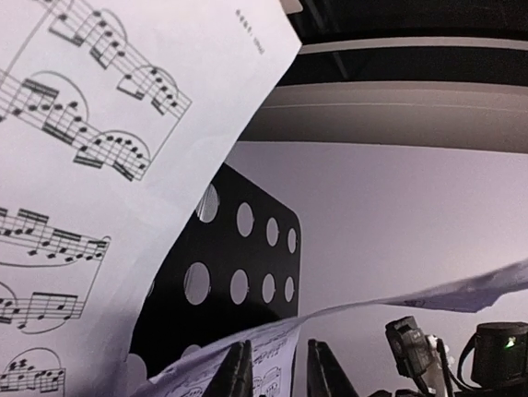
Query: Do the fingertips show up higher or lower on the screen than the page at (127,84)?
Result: lower
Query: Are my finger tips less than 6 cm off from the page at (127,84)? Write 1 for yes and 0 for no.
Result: 0
